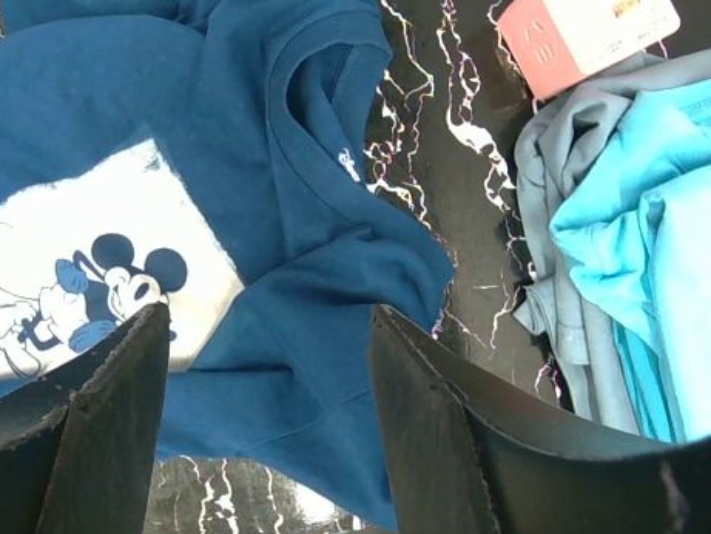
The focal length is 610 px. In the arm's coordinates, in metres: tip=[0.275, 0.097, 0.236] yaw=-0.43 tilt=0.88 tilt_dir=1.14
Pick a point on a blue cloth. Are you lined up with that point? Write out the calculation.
Blue cloth: pixel (656, 233)
Spot straight below the gripper: (272, 277)
Gap right in the picture ≈ 0.195 m
Gap up in the picture ≈ 0.021 m
Picture right, in the arm's axes = (cos(yaw), sin(yaw)) = (cos(-0.43), sin(-0.43)) = (0.909, -0.417)
Picture up, in the arm's axes = (-sin(yaw), cos(yaw)) = (0.417, 0.909)
Move = gap right × picture right + gap up × picture up = 0.195 × (0.909, -0.417) + 0.021 × (0.417, 0.909) = (0.186, -0.062) m
New position = tip + move = (0.275, 0.097) + (0.186, -0.062) = (0.461, 0.035) m
Length of the move = √(0.186² + (-0.062)²) = 0.196 m
Lined up (within 0.02 m)? 0.196 ≥ 0.02, so no
